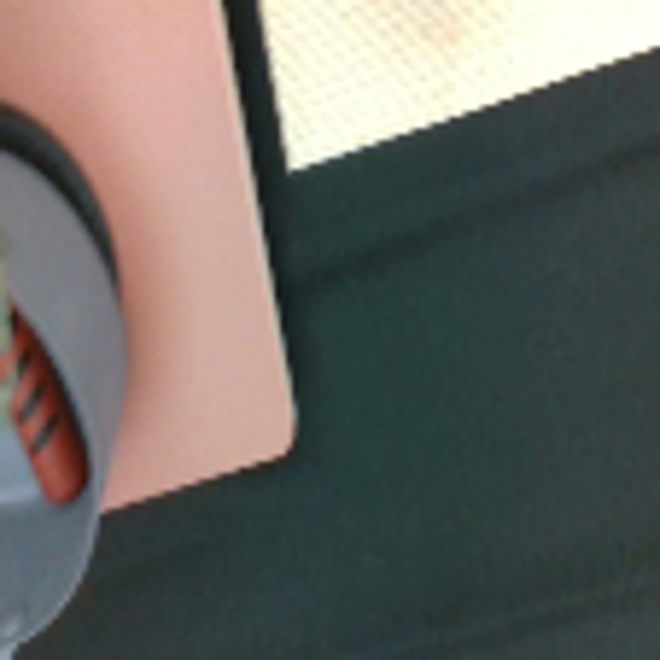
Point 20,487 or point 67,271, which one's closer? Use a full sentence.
Of the two, point 67,271 and point 20,487, the one nearest the camera is point 67,271.
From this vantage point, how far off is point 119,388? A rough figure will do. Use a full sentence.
From where the picture was taken, point 119,388 is about 0.31 m away.
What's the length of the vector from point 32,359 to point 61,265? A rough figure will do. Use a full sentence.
Measured in 3D, the distance from point 32,359 to point 61,265 is 0.04 m.
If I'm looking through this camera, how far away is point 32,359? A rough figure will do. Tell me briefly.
The camera depth at point 32,359 is 0.31 m.
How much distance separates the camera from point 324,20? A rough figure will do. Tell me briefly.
The photo places point 324,20 at a depth of 0.30 m.
